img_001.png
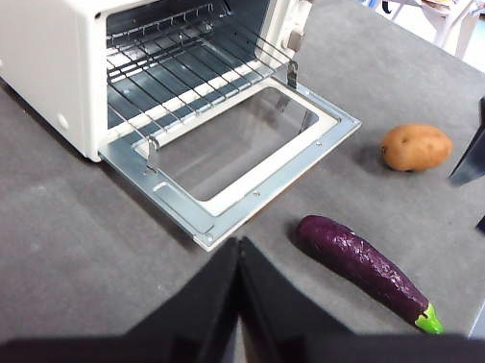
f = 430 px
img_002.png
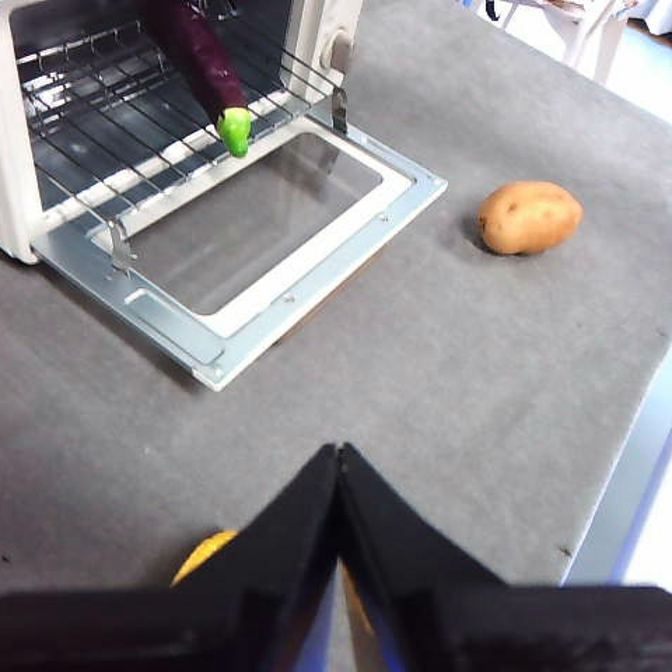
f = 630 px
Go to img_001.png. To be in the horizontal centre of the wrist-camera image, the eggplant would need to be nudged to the left.
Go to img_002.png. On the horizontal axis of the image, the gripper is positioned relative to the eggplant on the right.
